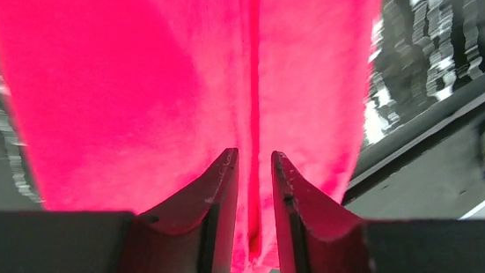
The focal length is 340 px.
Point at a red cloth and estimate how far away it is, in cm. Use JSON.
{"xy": [168, 32], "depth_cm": 20.3}
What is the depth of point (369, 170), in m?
0.313
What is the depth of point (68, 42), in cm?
18.6
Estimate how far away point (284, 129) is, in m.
0.259
